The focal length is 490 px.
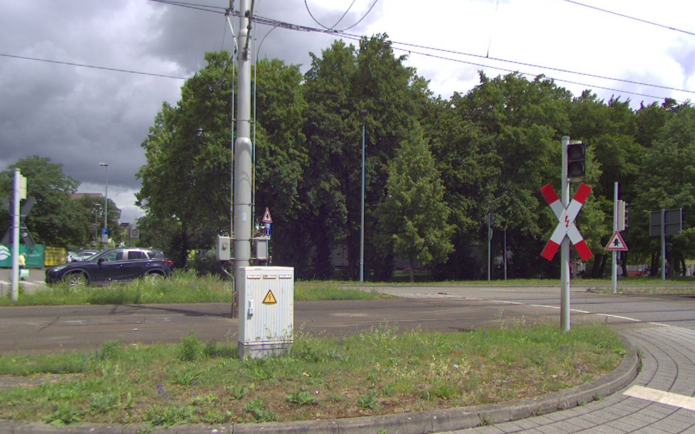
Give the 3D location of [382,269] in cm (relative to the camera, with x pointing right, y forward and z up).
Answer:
(250, 3615, -371)

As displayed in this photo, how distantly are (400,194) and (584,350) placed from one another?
21.1 metres

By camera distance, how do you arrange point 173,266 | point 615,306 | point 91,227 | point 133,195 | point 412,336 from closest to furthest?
point 412,336 < point 615,306 < point 173,266 < point 133,195 < point 91,227

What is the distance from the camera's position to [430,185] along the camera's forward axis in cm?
2719

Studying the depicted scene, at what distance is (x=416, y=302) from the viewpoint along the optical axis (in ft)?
44.1

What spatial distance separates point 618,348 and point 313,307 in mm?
6531

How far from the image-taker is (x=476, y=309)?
12232 millimetres

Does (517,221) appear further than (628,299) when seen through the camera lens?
Yes

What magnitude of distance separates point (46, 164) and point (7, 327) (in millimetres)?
38394

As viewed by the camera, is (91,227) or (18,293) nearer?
(18,293)

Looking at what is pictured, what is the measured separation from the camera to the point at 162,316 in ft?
31.5

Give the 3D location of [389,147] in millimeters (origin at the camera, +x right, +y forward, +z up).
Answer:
(2651, 32654, 4264)

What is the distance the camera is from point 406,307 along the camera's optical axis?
12.2m

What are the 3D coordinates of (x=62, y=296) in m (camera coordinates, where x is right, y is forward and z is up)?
(-7.25, 11.89, -1.93)

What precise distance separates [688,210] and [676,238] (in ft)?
5.82

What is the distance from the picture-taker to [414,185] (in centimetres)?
2711

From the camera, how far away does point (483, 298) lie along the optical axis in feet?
49.6

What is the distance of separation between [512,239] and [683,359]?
1457 inches

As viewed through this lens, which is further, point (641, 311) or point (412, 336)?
point (641, 311)

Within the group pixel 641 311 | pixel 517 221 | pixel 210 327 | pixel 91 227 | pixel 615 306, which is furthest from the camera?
pixel 91 227

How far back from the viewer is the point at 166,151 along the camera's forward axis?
27.1 metres

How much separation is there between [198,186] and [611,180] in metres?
34.4

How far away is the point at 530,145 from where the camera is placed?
36799 mm
